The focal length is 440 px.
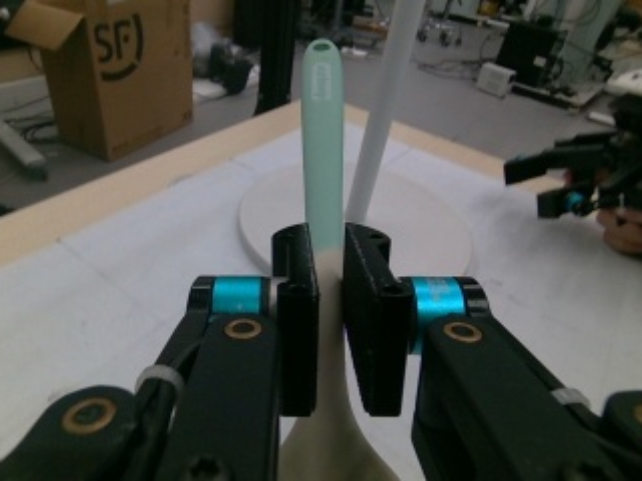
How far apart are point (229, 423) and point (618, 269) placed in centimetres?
46.0

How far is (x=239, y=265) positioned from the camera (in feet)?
1.131

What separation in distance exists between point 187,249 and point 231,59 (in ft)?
7.151

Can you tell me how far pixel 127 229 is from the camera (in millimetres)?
359

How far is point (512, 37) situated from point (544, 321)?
10.047ft

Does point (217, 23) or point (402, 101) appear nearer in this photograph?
point (402, 101)

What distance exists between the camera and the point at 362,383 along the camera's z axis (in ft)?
0.288

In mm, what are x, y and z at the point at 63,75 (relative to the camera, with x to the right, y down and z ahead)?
(-934, -600, 1495)

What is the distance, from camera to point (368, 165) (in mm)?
360

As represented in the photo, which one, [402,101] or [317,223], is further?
[402,101]

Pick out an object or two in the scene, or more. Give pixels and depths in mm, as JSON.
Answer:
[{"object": "green handle", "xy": [322, 141], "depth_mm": 126}]

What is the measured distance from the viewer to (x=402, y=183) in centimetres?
46.3

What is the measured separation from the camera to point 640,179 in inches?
14.21

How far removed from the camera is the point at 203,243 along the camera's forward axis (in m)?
0.360

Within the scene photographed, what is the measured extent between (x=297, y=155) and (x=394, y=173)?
11.3 cm

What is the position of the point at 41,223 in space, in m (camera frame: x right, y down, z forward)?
(-0.246, -0.015, 0.362)

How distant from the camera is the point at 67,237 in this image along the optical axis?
0.341m

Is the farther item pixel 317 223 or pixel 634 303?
pixel 634 303
